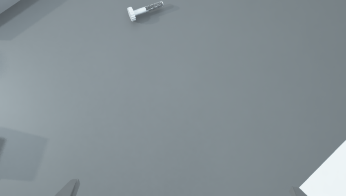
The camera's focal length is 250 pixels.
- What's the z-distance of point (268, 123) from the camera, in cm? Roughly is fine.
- 37 centimetres
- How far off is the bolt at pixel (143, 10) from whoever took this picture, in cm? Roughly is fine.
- 35 centimetres
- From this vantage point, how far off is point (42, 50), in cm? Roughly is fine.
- 34 centimetres
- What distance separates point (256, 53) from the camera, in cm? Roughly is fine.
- 38 centimetres
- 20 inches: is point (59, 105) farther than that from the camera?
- nope
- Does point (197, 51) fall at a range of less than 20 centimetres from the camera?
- nope
